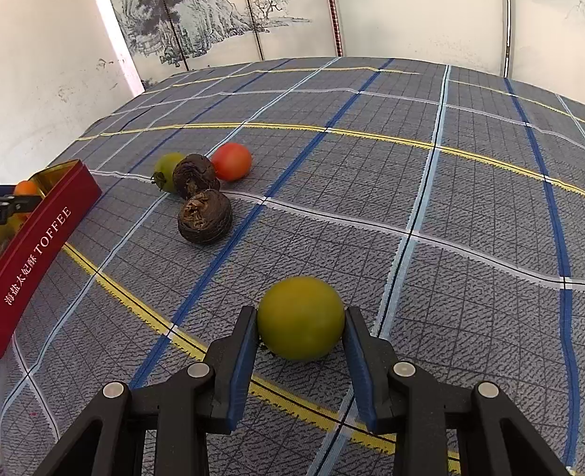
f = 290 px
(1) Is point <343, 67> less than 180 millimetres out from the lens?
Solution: no
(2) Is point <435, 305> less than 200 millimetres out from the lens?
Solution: yes
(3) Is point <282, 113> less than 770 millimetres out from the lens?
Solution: yes
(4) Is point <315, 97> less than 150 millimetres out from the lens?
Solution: no
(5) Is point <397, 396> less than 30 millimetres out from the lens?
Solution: no
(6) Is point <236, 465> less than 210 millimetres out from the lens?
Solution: yes
